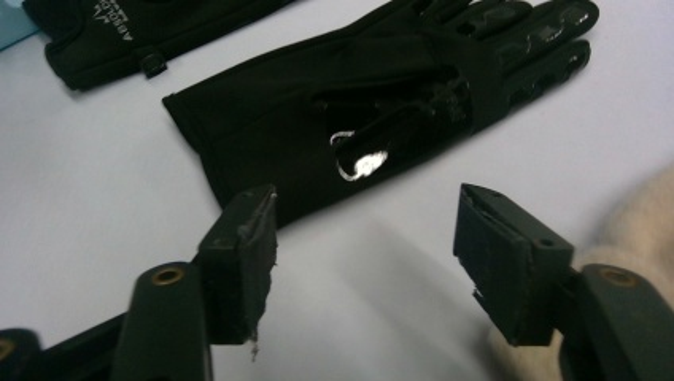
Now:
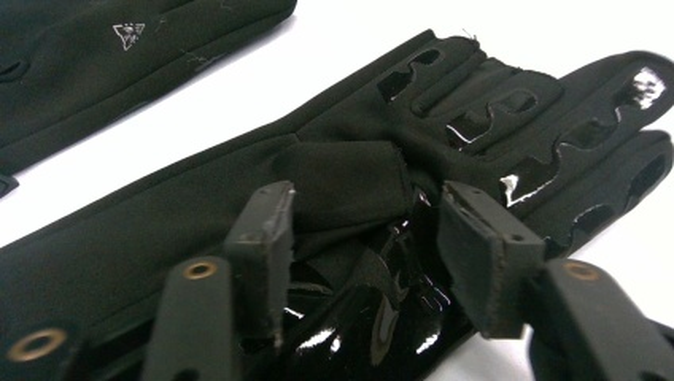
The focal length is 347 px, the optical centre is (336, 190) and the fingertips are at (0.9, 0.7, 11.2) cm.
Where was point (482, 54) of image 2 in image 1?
out of view
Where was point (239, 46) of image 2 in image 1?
out of view
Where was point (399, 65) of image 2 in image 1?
out of view
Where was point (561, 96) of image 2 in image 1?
[530, 13]
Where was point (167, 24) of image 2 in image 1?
out of view
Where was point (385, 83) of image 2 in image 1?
[417, 4]
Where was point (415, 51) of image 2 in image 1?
out of view
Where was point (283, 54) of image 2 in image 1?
out of view
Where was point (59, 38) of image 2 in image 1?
out of view
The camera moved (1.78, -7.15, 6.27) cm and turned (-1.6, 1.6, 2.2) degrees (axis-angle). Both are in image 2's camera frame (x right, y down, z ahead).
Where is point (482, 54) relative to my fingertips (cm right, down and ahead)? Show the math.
In image 1: out of view, so can't triangulate
Depth ≈ 13.7 cm
Right of the camera = (x - centre x) × depth / focal length = (482 - 336) × 13.7 / 347 = 5.8 cm
Down from the camera = (y - centre y) × depth / focal length = (54 - 190) × 13.7 / 347 = -5.4 cm
From the fingertips = (right, down, depth) - fingertips = (5.8, -5.4, 13.7) - (0.9, 0.7, 11.2) = (4.9, -6.1, 2.5) cm
Between the fingers? no
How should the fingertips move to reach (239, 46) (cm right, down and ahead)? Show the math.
In image 1: out of view, so can't triangulate
Depth ≈ 16.0 cm
Right of the camera = (x - centre x) × depth / focal length = (239 - 336) × 16.0 / 347 = -4.5 cm
Down from the camera = (y - centre y) × depth / focal length = (46 - 190) × 16.0 / 347 = -6.6 cm
From the fingertips = (right, down, depth) - fingertips = (-4.5, -6.6, 16.0) - (0.9, 0.7, 11.2) = (-5.4, -7.3, 4.8) cm
Between the fingers? no
